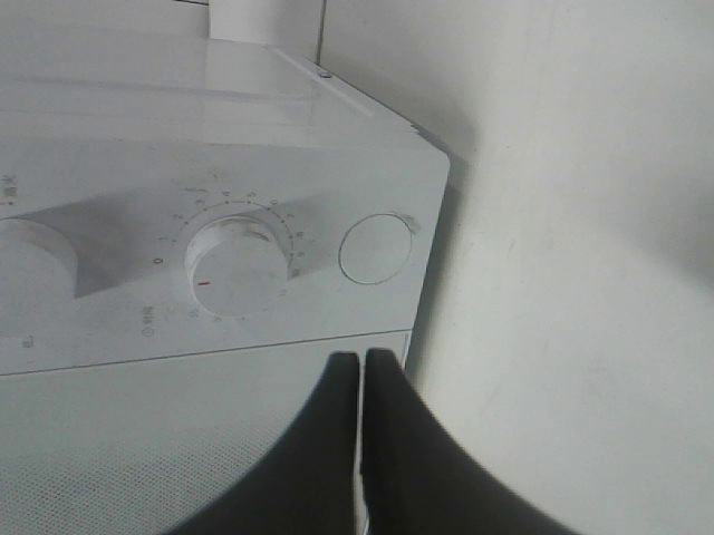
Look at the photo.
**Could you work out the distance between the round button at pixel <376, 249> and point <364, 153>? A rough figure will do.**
Just about 2 inches.

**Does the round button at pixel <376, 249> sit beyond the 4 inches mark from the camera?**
yep

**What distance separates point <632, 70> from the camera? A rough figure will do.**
It's 7 inches away.

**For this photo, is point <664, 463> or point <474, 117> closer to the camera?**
Point <664, 463>, by the look of it.

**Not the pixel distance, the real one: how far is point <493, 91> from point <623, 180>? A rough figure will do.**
Best guess: 3 inches.

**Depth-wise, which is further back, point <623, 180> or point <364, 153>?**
Point <364, 153>.

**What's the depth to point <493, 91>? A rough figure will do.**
It's 10 inches away.

